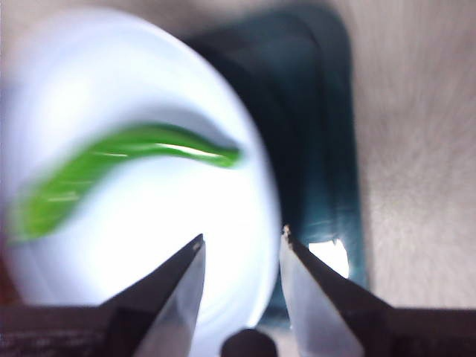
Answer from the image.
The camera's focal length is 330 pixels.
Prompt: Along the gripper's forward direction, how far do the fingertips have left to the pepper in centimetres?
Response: 7.9

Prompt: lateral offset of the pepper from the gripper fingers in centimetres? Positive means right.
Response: -11.5

